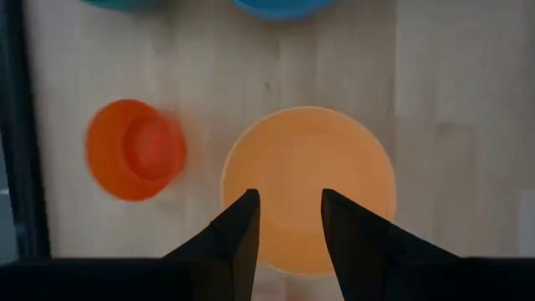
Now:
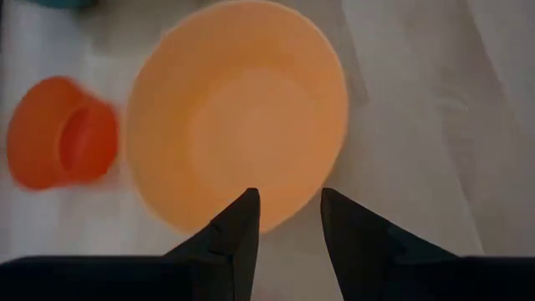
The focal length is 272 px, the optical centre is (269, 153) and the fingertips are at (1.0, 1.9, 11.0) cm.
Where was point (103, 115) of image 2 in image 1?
[171, 127]
